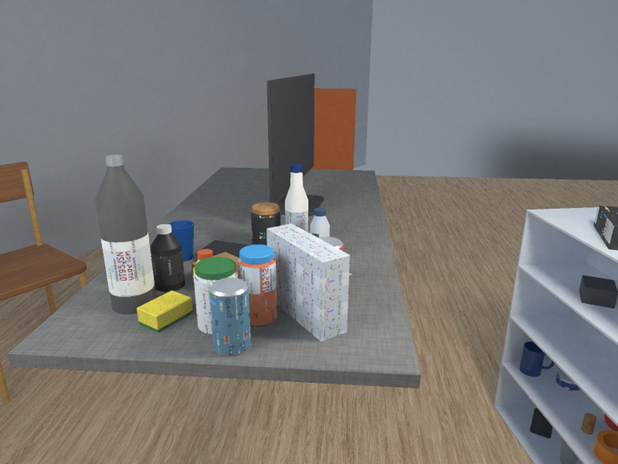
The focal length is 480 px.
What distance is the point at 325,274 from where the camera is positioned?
82.7cm

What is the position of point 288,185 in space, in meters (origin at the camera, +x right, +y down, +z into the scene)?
(-0.066, -0.148, 1.530)

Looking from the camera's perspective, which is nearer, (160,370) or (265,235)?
(160,370)

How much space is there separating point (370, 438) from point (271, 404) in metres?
0.410

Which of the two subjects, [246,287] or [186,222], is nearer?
[246,287]

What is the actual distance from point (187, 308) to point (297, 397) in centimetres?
113.1

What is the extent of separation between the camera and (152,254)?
1028 millimetres

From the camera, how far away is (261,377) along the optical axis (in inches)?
31.83

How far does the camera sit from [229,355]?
2.697 feet

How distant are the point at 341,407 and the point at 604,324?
99.0 centimetres

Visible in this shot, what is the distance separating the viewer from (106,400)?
1.906m

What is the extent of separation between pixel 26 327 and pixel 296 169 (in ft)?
6.463

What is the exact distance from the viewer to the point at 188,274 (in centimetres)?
113.6

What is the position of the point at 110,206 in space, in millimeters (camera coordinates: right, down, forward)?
(-366, -48, 880)

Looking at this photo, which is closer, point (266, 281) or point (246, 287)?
point (246, 287)

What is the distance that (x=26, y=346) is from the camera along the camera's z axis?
0.853 meters

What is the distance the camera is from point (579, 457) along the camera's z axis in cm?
138.3
